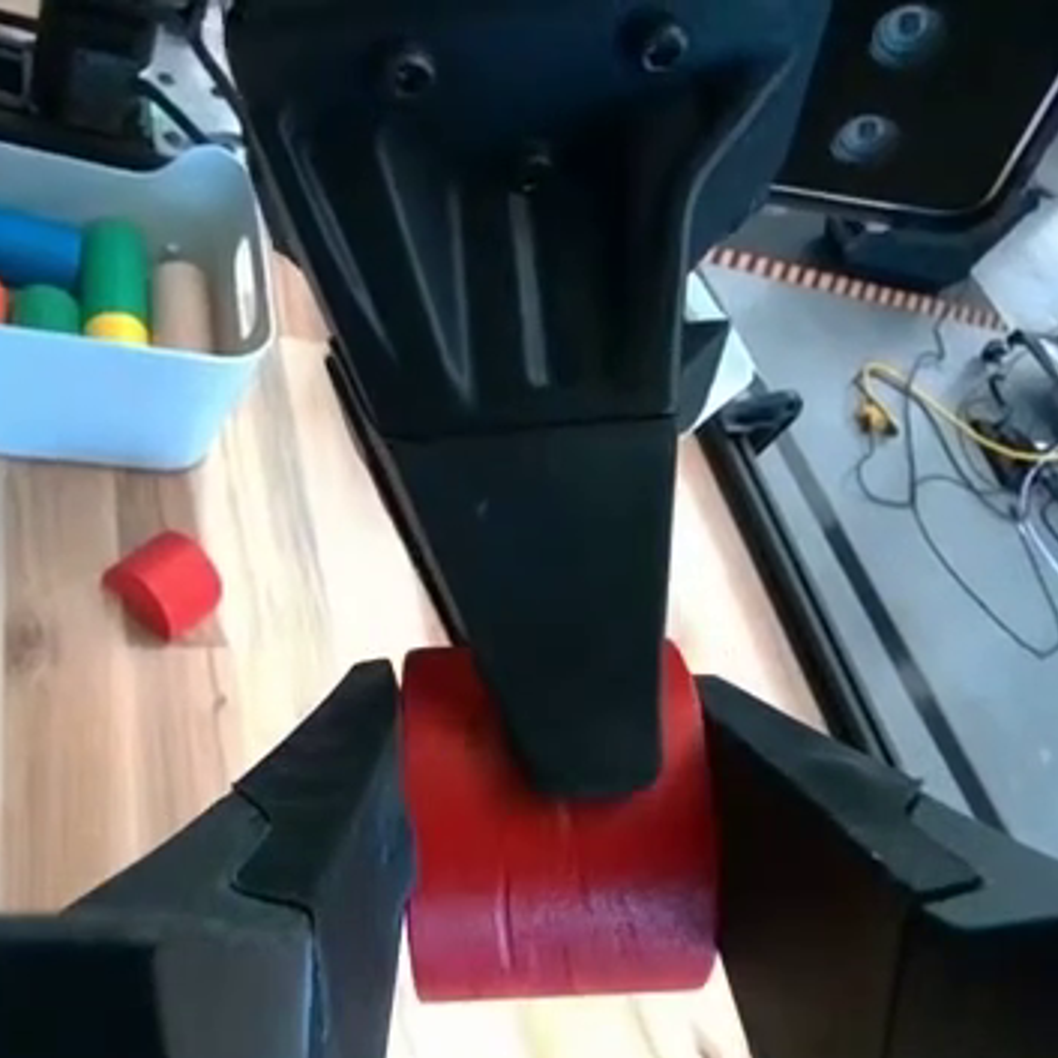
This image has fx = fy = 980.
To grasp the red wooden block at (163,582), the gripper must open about 1.5 in.
